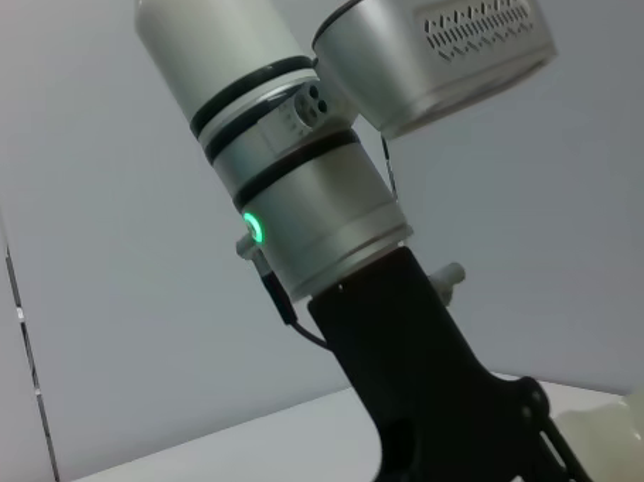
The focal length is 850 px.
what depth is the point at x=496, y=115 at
Approximately 78 centimeters
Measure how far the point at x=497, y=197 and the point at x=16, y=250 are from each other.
Approximately 45 centimeters
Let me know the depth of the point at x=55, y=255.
Approximately 82 centimeters
